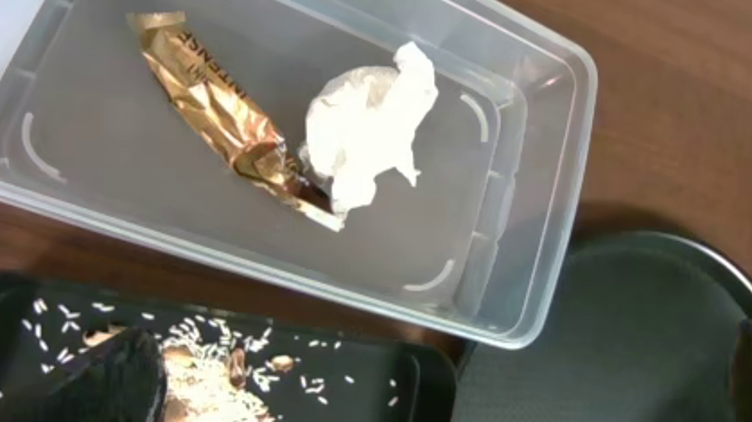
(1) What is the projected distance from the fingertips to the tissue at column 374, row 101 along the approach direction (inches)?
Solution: The tissue at column 374, row 101: 10.5 in.
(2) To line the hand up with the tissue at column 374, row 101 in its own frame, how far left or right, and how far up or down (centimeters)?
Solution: You'd move 4.7 cm left and 6.1 cm down.
